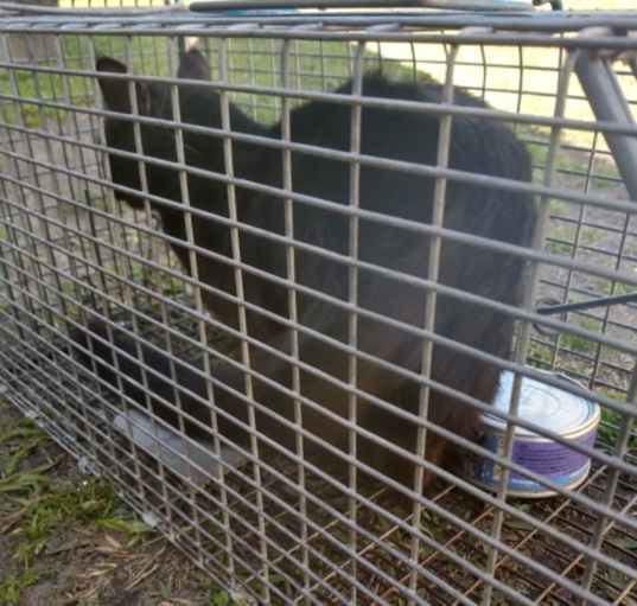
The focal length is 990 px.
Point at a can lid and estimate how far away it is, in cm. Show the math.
Position in the image: (542, 407)
Edge pixels: (494, 399), (598, 416)
Span in the image = sqrt((598 - 494)**2 + (416 - 399)**2) = 105 px
Physical span ~ 7.7 cm
Depth = focal length * physical span / span in the image = 990 * 7.7 / 105 = 72.6 cm
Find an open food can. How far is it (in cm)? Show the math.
Position in the image: (534, 444)
Edge pixels: (477, 484), (588, 400)
Span in the image = sqrt((588 - 477)**2 + (484 - 400)**2) = 139 px
Physical span ~ 9.9 cm
Depth = focal length * physical span / span in the image = 990 * 9.9 / 139 = 70.5 cm
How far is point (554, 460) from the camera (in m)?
0.69
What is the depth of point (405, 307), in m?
0.60
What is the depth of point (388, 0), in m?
0.47
